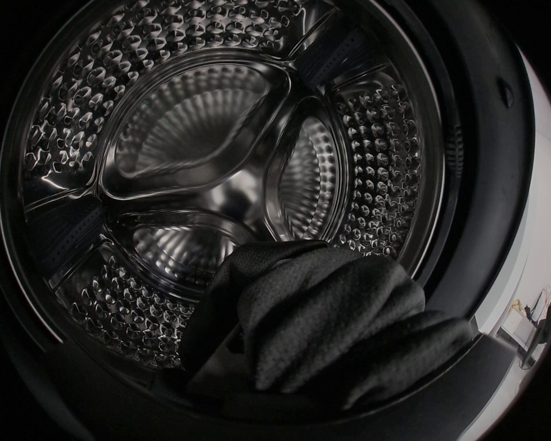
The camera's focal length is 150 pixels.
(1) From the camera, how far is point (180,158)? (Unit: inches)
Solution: Looking through the camera, point (180,158) is about 7.6 inches away.
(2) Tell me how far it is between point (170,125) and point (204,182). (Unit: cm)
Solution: From point (170,125) to point (204,182) it is 11.1 centimetres.
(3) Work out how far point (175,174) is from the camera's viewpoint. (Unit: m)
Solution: From where the picture was taken, point (175,174) is about 0.196 metres away.
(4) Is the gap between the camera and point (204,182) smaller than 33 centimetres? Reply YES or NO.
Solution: YES
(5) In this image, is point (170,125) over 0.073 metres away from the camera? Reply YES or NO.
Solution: YES
